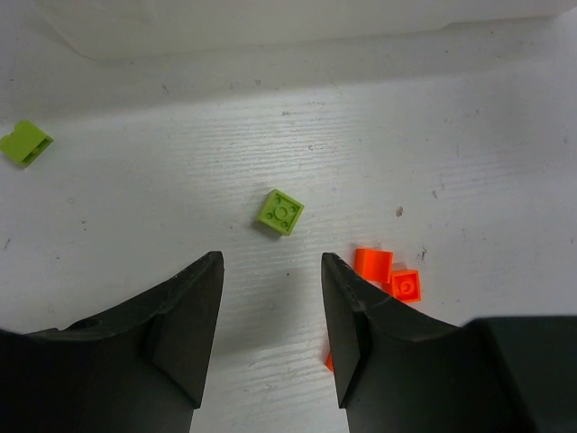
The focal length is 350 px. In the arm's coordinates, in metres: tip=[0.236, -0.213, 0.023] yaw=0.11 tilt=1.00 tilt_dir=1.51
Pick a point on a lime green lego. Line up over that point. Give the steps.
Lime green lego: pixel (279, 212)
Spot straight below the gripper: (268, 259)
Offset right in the image: about 0.004 m
Offset up in the image: about 0.022 m
Image right, in the arm's axes = (cos(yaw), sin(yaw)) = (cos(0.11), sin(0.11)) = (0.994, 0.110)
Image up, in the arm's axes = (-sin(yaw), cos(yaw)) = (-0.110, 0.994)
Move = offset right * image right + offset up * image up = 0.004 * (0.994, 0.110) + 0.022 * (-0.110, 0.994) = (0.002, 0.022) m
Goal = tip + move = (0.236, -0.213) + (0.002, 0.022) = (0.238, -0.191) m
Length of the move = sqrt(0.002^2 + 0.022^2) = 0.022 m
Lined up before the move (within 0.02 m)? 0.022 >= 0.02, so no
